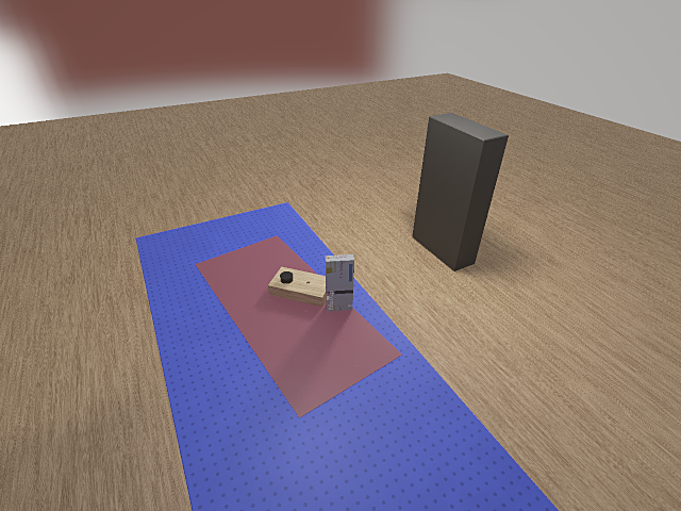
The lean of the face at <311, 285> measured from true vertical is 89 degrees.
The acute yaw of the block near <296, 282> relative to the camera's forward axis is 73 degrees.
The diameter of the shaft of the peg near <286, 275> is 3 cm.
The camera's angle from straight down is 54 degrees.
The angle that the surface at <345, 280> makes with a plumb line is 0 degrees.
